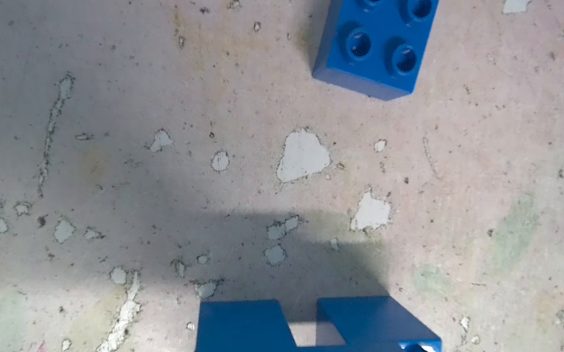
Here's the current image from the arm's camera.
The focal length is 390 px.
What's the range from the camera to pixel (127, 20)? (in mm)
I'd estimate 129 mm.

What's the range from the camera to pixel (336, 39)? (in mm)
I'd estimate 125 mm.

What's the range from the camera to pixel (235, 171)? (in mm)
I'd estimate 139 mm.

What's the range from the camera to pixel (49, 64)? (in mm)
I'd estimate 126 mm.

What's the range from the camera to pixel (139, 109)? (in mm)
I'd estimate 132 mm.

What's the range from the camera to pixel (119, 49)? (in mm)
I'd estimate 129 mm.

